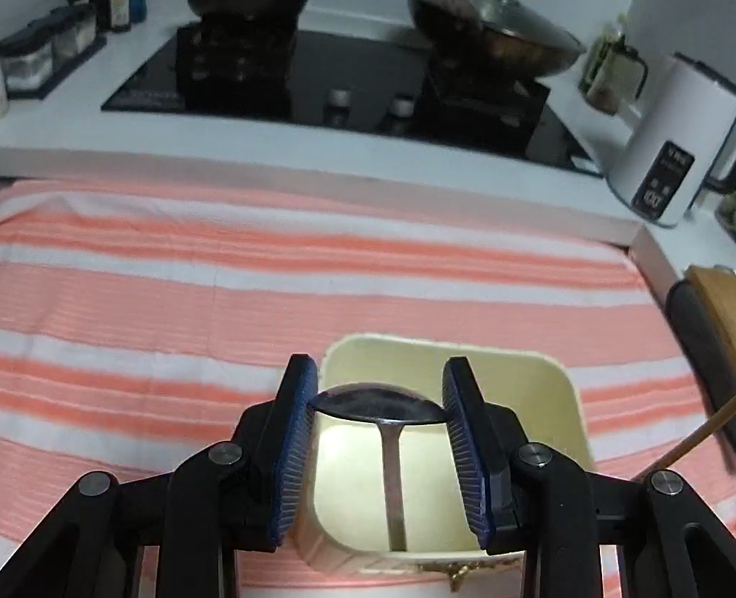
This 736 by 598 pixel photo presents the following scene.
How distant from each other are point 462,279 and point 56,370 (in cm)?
42.0

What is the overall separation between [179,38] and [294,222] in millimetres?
388

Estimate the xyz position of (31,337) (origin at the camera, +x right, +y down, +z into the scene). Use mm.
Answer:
(-312, 44, 329)

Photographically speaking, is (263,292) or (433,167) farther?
(433,167)

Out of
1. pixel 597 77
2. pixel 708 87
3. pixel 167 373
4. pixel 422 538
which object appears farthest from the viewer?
pixel 597 77

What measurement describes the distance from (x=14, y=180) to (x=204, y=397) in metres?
0.429

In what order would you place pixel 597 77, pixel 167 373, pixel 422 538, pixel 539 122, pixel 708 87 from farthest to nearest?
pixel 597 77 > pixel 539 122 > pixel 708 87 > pixel 167 373 > pixel 422 538

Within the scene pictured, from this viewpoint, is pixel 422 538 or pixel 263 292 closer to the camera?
pixel 422 538

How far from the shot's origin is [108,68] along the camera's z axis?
0.576 metres

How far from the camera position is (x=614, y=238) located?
1.910 ft

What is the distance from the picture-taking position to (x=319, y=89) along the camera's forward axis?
2.018ft

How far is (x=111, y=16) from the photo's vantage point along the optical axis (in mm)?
660

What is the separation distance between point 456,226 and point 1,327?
0.518m

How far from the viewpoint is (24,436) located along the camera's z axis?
10.76 inches

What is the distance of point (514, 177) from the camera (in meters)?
0.559

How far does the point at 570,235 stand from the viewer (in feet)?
1.877

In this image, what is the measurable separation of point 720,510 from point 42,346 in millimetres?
690

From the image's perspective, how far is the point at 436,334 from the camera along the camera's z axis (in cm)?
43.3

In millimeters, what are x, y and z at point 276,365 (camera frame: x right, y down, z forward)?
(-78, 57, 375)

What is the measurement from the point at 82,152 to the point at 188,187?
0.148 metres

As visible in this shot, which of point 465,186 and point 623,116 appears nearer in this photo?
point 465,186

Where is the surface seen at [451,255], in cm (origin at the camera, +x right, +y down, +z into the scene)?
(9.6, -4.9, 50.2)

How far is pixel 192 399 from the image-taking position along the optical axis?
1.105 feet
